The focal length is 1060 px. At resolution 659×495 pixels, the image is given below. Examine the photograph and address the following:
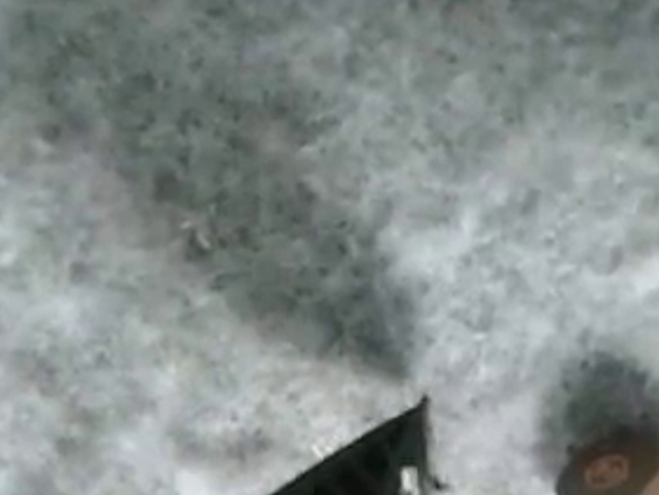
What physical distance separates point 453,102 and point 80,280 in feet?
0.166

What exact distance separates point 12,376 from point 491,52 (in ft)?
0.238

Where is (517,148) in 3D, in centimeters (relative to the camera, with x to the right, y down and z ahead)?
(2.1, -1.1, 12.0)

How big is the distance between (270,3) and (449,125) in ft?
0.078

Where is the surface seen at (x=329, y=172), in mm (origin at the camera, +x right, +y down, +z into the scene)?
(0, -9, 124)

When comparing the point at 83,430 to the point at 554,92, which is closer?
the point at 554,92

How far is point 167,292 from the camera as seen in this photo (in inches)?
5.22

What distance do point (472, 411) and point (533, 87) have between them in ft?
0.136

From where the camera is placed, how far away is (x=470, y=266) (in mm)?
126

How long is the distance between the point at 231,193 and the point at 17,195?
2.5 centimetres

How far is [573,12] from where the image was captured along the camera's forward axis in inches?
4.51

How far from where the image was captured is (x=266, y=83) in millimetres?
122

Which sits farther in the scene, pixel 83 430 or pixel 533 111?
pixel 83 430

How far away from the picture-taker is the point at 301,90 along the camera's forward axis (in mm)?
122

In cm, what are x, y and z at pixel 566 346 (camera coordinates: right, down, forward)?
(2.9, 1.2, 12.7)

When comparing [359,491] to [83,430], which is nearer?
[359,491]

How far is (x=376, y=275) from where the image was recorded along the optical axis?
12.8 cm

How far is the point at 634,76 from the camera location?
0.379ft

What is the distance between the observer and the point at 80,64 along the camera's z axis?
0.410ft

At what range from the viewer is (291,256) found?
0.129m
